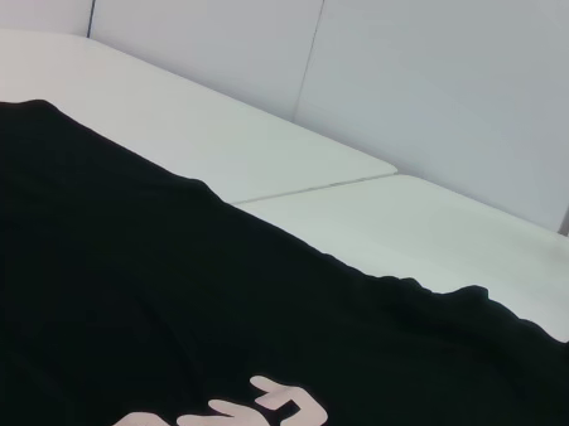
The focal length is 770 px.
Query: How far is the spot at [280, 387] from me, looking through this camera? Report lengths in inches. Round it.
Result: The camera sees the spot at [280, 387] at a depth of 16 inches.
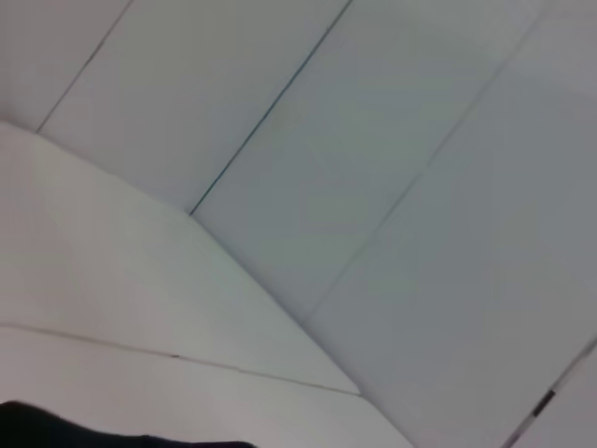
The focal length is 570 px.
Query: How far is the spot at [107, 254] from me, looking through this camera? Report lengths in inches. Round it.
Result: The camera sees the spot at [107, 254] at a depth of 26 inches.
